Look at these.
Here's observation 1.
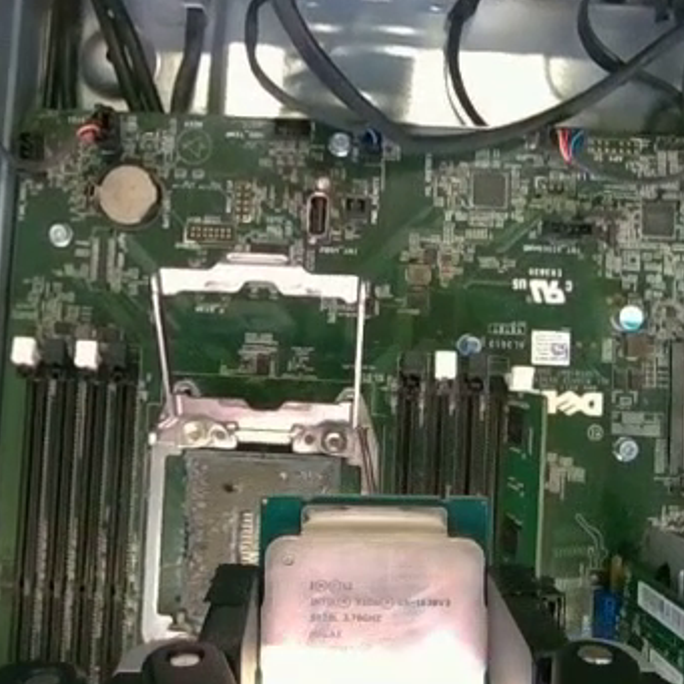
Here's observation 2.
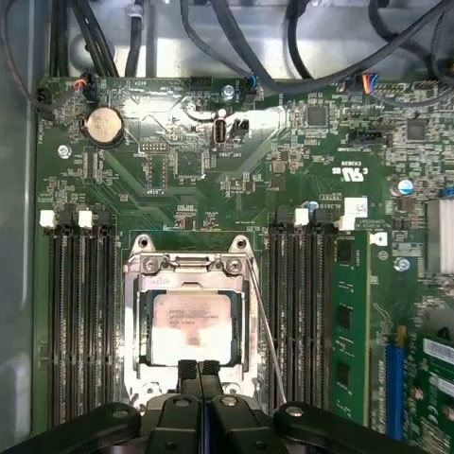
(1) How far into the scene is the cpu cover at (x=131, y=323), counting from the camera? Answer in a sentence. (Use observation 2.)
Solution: The camera sees the cpu cover at (x=131, y=323) at a depth of 21.1 cm.
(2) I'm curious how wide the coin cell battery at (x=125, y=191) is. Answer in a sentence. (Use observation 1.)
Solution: Edge to edge, the coin cell battery at (x=125, y=191) spans 2.2 cm.
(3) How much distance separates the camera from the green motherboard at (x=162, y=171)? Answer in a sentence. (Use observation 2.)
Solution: The picture puts the green motherboard at (x=162, y=171) at a depth of 21.6 cm.
